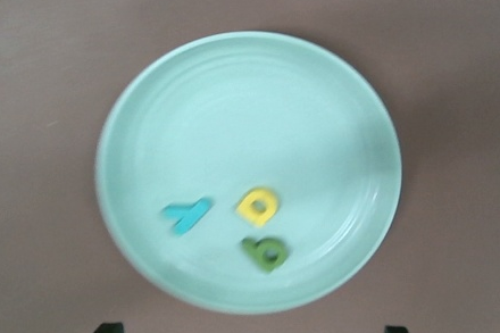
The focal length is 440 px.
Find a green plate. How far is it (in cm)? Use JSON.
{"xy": [249, 106], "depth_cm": 29.1}
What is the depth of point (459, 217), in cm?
33.5
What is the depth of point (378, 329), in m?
0.370
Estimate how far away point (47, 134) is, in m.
0.298
